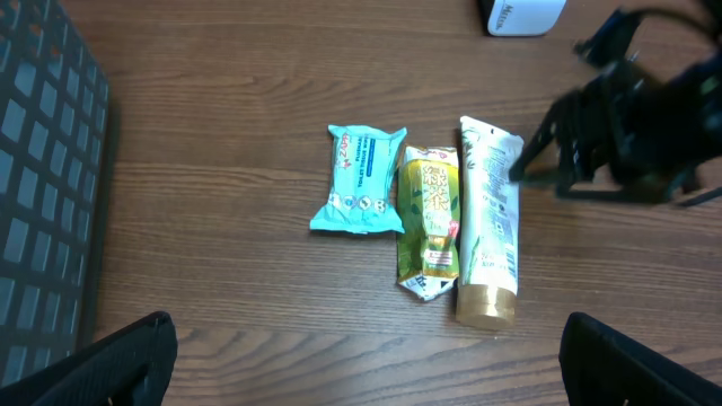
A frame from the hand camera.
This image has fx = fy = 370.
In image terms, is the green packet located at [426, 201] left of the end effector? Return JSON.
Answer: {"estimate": false}
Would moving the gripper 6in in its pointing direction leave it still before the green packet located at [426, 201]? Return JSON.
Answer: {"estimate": true}
